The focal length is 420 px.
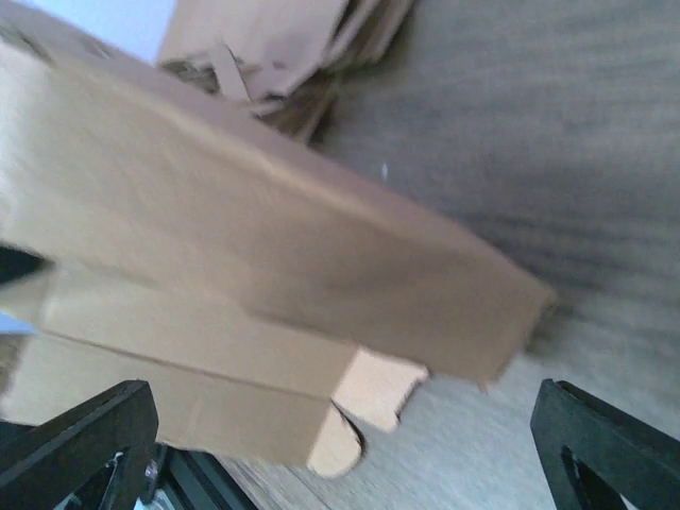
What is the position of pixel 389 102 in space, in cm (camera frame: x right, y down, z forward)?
(3.8, -11.4, 30.9)

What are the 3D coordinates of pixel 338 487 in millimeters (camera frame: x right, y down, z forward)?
(0, 145, 257)

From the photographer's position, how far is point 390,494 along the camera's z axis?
0.232 metres

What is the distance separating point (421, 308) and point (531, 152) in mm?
127

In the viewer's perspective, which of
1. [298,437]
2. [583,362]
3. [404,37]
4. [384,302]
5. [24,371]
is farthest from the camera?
[404,37]

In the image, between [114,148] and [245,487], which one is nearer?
[114,148]

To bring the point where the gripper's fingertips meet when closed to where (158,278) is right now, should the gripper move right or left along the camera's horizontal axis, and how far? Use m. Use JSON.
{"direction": "left", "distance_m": 0.053}

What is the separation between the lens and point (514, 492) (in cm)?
18.9

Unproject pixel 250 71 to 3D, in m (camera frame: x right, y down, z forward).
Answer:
(-0.095, -0.199, 0.447)

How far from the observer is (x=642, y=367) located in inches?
6.60

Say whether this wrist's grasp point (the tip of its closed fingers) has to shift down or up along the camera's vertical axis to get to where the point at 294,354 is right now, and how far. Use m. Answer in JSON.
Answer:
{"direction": "down", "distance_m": 0.026}

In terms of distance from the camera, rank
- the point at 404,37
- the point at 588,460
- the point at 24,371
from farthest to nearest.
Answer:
the point at 404,37
the point at 24,371
the point at 588,460

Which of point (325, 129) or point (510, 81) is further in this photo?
point (325, 129)

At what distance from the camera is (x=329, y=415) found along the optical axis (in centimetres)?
27.5

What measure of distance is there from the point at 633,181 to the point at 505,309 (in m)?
0.092

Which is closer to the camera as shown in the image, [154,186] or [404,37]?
[154,186]

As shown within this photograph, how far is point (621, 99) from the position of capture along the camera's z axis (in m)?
0.197

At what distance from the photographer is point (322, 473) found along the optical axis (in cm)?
26.8

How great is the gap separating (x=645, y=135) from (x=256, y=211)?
0.596 ft

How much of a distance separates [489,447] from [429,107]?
210mm

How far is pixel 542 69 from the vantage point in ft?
0.753

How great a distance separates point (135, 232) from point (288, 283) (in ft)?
0.155

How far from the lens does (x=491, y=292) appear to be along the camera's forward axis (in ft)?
0.499

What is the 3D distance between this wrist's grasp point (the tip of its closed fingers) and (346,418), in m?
0.185

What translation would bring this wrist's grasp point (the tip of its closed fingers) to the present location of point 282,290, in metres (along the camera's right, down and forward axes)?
(-0.020, -0.023, 0.039)

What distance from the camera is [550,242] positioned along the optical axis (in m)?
0.204

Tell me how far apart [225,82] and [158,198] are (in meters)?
0.336
